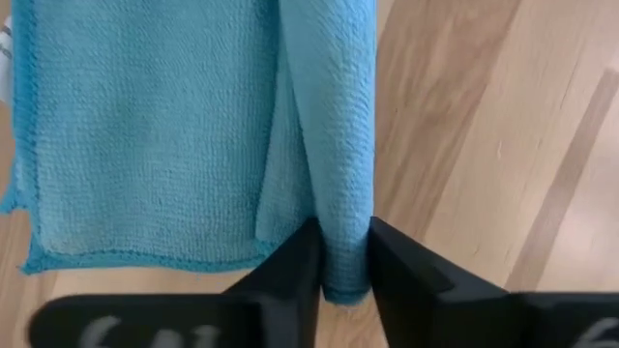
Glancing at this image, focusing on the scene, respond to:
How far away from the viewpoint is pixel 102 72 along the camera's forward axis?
0.108 m

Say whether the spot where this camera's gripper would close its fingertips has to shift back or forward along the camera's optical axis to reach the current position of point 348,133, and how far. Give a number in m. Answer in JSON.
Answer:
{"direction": "back", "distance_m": 0.020}

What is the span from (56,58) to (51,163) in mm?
37

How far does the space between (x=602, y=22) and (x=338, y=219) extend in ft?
0.424

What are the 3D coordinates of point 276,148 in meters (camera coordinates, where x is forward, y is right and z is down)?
(0.108, -0.012, -0.010)

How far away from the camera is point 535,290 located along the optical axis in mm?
138

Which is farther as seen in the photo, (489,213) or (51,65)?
(489,213)

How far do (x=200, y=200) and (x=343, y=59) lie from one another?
0.229 feet

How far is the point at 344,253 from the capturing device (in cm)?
9.0

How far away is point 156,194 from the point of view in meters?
0.115

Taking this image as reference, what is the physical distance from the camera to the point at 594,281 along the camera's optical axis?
13.9 cm

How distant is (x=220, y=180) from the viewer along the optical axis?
11.4cm

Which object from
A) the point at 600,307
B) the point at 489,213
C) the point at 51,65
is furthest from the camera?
the point at 489,213

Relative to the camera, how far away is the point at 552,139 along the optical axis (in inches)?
4.97

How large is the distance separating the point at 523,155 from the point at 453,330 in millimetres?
105

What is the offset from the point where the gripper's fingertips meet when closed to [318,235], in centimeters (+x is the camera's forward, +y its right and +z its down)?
(-1.9, -0.8, -0.2)

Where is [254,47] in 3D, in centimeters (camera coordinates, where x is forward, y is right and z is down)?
(10.8, -2.0, -4.5)

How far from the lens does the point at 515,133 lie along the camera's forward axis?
0.125 metres

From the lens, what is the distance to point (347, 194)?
9.0cm

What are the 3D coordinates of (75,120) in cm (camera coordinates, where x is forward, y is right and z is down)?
(10.9, -8.3, -2.0)

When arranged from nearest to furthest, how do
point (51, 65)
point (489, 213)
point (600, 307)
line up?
point (600, 307)
point (51, 65)
point (489, 213)

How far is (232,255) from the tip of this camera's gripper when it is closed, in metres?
0.042

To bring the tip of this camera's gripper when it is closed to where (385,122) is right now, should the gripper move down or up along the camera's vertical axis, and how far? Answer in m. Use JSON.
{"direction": "up", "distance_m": 0.040}

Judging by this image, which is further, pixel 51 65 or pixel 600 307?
pixel 51 65

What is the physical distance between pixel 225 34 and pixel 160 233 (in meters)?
0.076

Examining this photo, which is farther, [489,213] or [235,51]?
[489,213]
